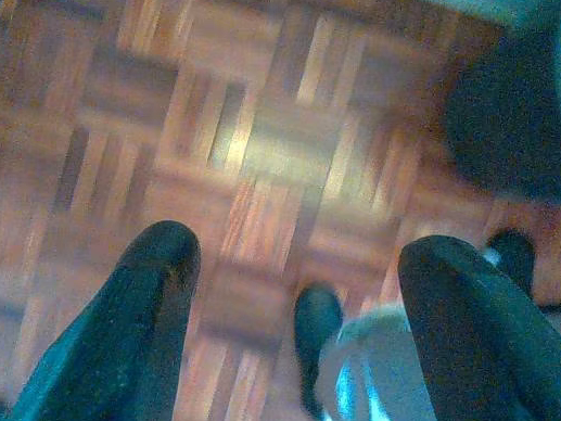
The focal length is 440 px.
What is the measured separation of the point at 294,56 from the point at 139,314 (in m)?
0.641

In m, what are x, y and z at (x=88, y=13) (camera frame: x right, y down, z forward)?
(-0.286, -0.293, 0.650)

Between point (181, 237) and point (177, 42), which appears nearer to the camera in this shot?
point (181, 237)

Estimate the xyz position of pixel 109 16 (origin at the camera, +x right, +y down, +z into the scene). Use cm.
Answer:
(-25.5, -28.8, 65.1)

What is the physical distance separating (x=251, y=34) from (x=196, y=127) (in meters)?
0.159

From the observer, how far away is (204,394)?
2.149 ft

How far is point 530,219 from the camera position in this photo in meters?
0.661

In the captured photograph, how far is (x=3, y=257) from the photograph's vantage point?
2.133 ft

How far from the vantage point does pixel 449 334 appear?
8.0cm

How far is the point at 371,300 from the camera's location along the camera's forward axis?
2.172 ft

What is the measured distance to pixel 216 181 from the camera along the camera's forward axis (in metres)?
0.658

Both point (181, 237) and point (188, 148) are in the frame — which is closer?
point (181, 237)

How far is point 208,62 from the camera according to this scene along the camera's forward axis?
0.655 m

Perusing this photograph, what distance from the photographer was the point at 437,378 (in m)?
0.084

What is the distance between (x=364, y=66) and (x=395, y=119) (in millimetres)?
91

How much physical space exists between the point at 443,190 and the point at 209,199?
0.350 meters

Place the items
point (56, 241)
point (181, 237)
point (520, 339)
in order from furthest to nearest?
point (56, 241) → point (181, 237) → point (520, 339)

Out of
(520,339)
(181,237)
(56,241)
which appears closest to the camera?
(520,339)

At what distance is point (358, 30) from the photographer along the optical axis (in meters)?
0.655

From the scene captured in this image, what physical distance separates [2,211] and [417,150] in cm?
63.4

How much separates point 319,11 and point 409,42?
0.140 meters

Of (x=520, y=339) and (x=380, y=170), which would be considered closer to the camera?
(x=520, y=339)

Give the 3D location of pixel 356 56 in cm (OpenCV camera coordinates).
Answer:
(11.1, -22.6, 65.7)
